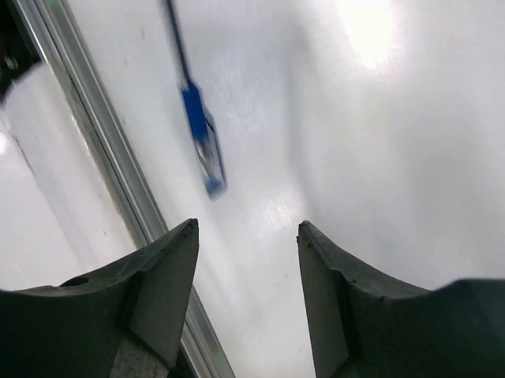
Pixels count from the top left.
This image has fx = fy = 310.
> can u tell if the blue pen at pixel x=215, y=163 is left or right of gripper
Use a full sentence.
Relative to the gripper, the blue pen at pixel x=215, y=163 is on the left.
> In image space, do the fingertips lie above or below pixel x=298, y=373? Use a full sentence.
The fingertips appear above pixel x=298, y=373 in the photo.
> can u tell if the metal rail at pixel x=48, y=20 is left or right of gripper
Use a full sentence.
Relative to the gripper, the metal rail at pixel x=48, y=20 is on the left.
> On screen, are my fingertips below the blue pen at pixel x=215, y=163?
Yes.
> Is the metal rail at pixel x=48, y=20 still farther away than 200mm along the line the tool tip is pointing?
Yes.
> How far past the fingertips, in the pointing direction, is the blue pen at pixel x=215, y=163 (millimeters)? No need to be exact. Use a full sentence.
In the gripper's forward direction, the gap from the tips to the blue pen at pixel x=215, y=163 measures 159mm.
